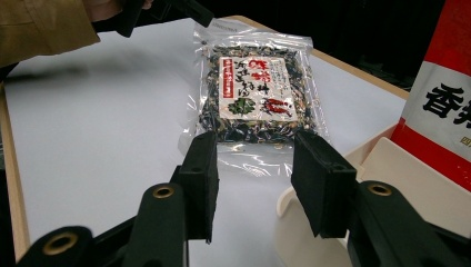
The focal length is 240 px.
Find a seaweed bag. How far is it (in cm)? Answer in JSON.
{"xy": [260, 102], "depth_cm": 32.4}
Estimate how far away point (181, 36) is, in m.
0.537
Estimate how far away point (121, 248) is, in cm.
6.4
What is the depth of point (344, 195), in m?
0.072
